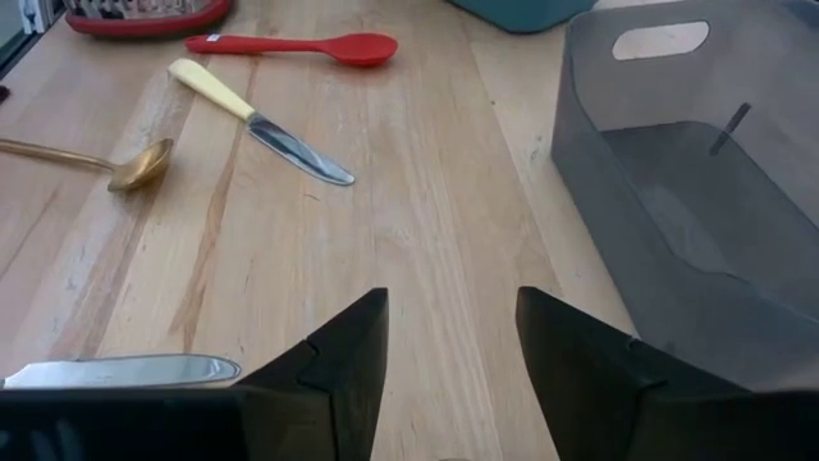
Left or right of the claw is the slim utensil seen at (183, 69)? left
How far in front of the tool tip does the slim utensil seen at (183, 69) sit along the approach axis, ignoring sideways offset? 27.3 centimetres
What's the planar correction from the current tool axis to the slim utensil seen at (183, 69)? left: 20.2 centimetres, up: 6.2 centimetres
